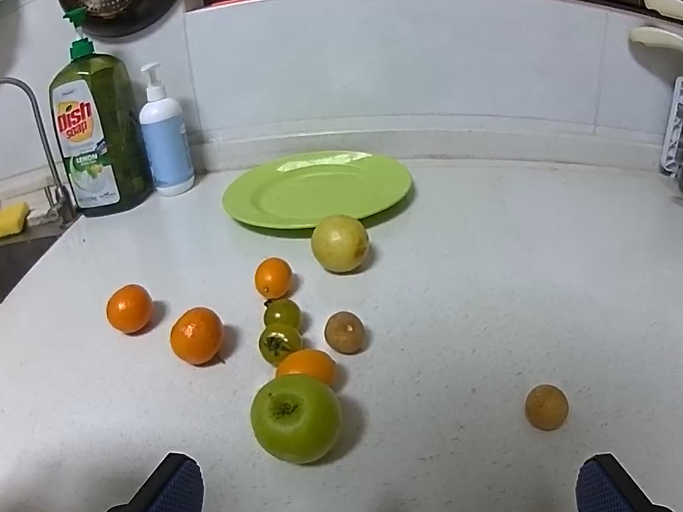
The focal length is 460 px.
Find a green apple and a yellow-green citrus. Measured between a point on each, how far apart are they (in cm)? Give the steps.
Green apple: pixel (297, 419), depth ≈ 22.4 cm
Yellow-green citrus: pixel (340, 243), depth ≈ 37.0 cm
Difference across the image ≈ 11.4 cm
Depth difference = 37.0 − 22.4 = 14.6 cm
Distance = √(difference across the image² + depth difference²) = √(11.4² + 14.6²) = 18.5 cm
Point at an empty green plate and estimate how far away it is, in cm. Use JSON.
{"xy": [319, 192], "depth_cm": 52.6}
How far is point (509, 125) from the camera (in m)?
0.600
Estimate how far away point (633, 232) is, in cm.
46.0
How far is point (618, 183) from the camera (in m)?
0.571
